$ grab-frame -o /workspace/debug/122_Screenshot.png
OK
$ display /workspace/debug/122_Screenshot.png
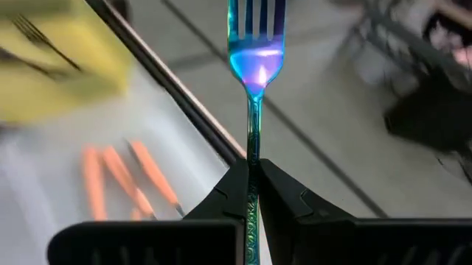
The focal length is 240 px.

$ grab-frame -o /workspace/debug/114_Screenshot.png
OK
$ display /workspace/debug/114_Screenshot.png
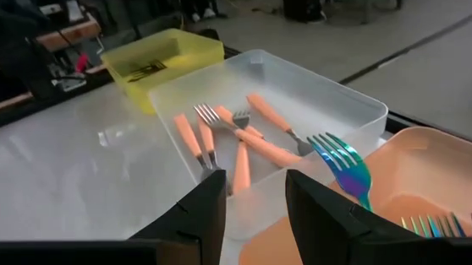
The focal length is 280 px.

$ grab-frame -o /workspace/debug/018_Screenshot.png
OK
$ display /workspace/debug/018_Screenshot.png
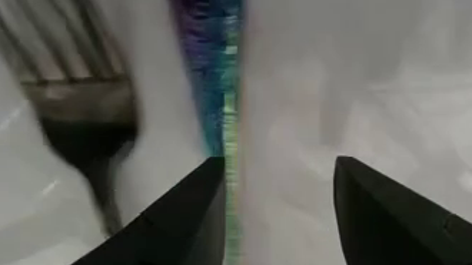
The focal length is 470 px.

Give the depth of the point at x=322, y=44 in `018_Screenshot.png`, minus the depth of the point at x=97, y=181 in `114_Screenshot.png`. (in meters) -0.26 metres
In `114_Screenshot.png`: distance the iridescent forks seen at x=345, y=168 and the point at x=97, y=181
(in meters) 0.31 metres
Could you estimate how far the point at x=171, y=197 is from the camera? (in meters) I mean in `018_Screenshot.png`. 0.08 metres
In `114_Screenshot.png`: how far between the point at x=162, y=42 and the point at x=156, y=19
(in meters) 4.54 metres
